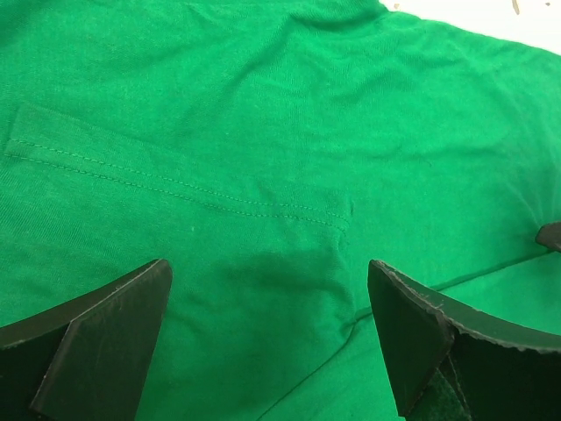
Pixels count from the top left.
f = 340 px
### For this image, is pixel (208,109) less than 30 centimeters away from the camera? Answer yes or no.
Yes

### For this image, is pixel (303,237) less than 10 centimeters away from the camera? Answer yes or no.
No

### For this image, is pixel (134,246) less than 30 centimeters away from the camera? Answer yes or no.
Yes

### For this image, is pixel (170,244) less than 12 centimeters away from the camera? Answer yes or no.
No

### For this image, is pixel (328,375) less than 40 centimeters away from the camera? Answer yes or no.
Yes

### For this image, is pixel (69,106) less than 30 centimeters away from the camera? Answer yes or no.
Yes

